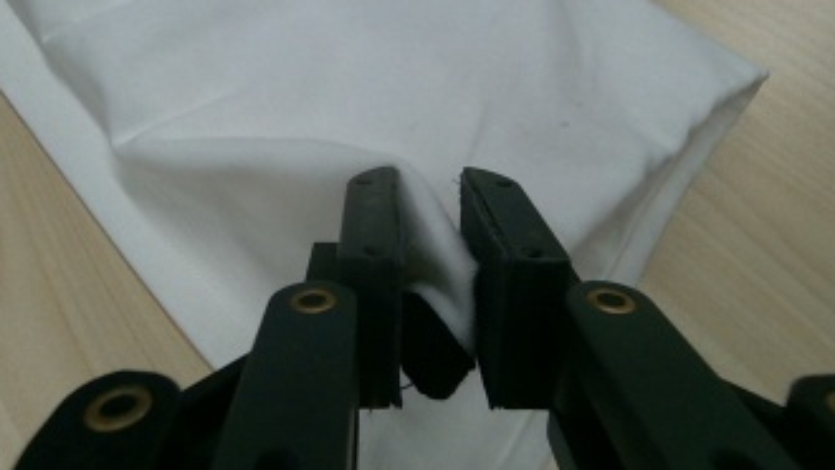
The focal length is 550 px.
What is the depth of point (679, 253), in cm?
15.5
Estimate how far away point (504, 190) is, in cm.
9.4
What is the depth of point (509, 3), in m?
0.19
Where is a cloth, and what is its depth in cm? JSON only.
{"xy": [347, 36], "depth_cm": 18.0}
